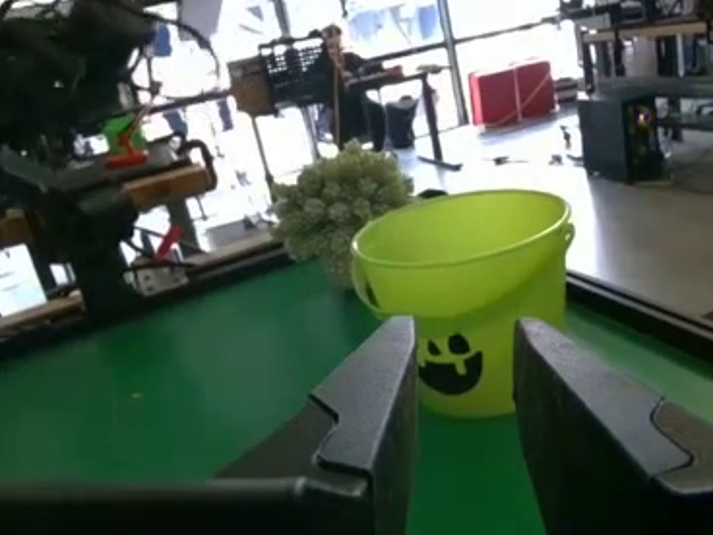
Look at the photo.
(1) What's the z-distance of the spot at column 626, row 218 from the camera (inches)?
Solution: About 111 in
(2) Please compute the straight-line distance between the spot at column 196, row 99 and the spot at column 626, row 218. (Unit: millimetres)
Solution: About 2240 mm
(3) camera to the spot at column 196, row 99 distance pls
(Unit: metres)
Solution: About 3.33 m
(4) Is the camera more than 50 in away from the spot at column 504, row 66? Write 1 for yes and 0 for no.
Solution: 1
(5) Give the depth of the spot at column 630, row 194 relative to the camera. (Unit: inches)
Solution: About 122 in
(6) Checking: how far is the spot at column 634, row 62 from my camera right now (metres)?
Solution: About 2.83 m
